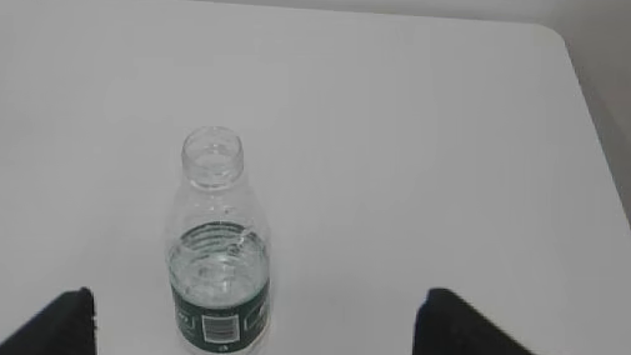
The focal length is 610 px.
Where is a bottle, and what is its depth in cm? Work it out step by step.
Pixel: (219, 236)
Endpoints: (166, 245), (268, 245)
Span in the image = 268 − 166 = 102 px
True span ≈ 5.5 cm
Depth = focal length × true span ÷ span in the image = 610 × 5.5 ÷ 102 = 32.9 cm
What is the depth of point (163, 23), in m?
0.654
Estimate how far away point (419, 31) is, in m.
0.648
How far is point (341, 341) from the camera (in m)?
0.409
